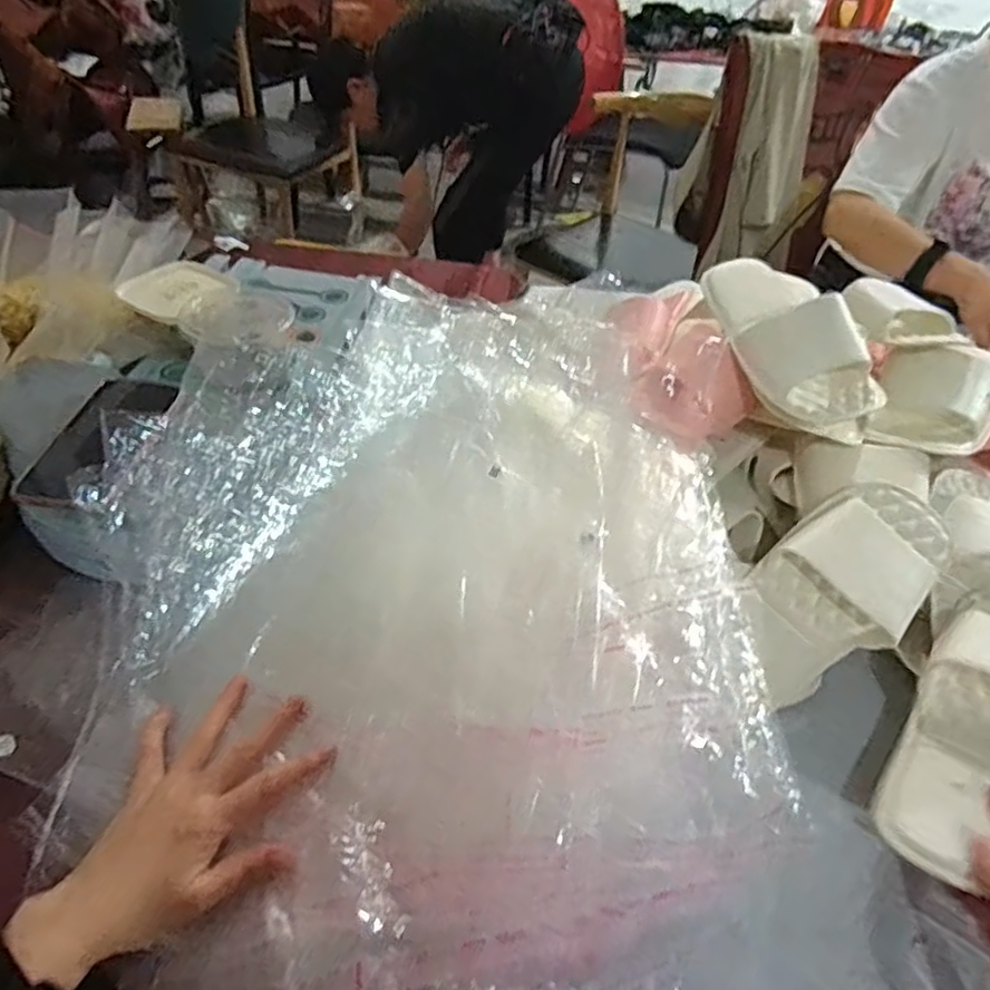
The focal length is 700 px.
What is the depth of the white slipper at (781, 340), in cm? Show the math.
Opposite edges: (750, 259), (848, 443)
Real span across the line of sight ≈ 20.4 cm
Span in pixels = √((848 - 750)² + (443 - 259)²) = 208 px
Distance = focal length · real span / span in pixels = 700 · 20.4 / 208 = 68.7 cm
